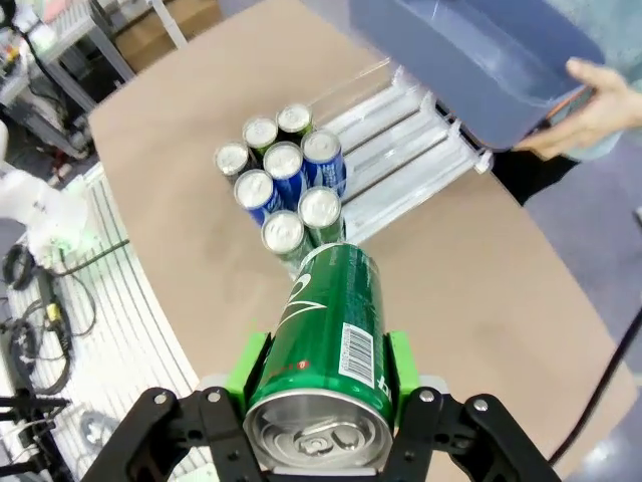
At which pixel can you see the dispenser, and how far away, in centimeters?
[400, 131], 59.9 centimeters

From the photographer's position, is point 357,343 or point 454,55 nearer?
point 357,343

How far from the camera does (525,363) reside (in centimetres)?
46.8

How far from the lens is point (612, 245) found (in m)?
1.326

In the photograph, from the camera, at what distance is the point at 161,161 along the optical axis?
65.2cm

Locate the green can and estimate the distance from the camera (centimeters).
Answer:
(332, 331), 11.8 centimeters

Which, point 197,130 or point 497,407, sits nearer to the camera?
point 497,407

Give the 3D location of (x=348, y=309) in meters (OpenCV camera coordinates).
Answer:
(0.011, 0.023, 0.134)

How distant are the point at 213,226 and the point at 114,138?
36.0cm

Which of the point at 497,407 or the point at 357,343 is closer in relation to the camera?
the point at 497,407

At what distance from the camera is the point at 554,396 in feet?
1.462

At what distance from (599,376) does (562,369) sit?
8.4cm

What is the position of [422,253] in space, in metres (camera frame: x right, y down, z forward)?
(0.156, 0.006, 0.536)

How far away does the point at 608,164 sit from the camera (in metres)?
1.427

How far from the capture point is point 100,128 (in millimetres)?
707

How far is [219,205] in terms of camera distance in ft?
1.986

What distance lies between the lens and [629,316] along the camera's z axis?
1225 millimetres

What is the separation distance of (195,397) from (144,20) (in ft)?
7.085

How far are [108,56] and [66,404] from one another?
155.8 cm
